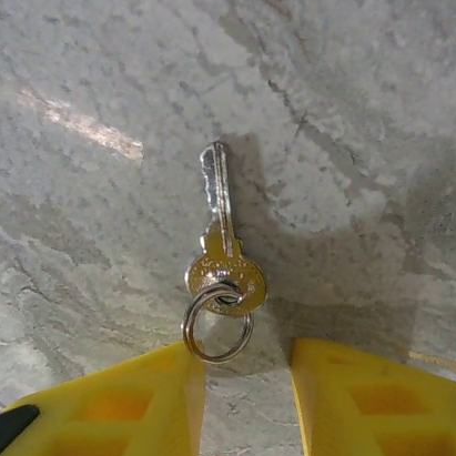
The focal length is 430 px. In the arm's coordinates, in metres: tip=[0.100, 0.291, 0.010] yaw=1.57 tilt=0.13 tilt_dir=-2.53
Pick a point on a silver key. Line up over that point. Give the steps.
Silver key: at (220, 229)
Where the gripper would land: (252, 359)
Gap right in the picture ≈ -0.005 m
Gap up in the picture ≈ 0.032 m
Picture right, in the arm's axes = (cos(yaw), sin(yaw)) = (cos(1.57), sin(1.57)) = (0.001, 1.000)
Picture up, in the arm's axes = (-sin(yaw), cos(yaw)) = (-1.000, 0.001)
Move = gap right × picture right + gap up × picture up = -0.005 × (0.001, 1.000) + 0.032 × (-1.000, 0.001) = (-0.032, -0.005) m
Target = tip + move = (0.100, 0.291) + (-0.032, -0.005) = (0.068, 0.286) m
Length of the move = √((-0.032)² + (-0.005)²) = 0.032 m
Lined up before the move (within 0.02 m)? 0.032 ≥ 0.02, so no
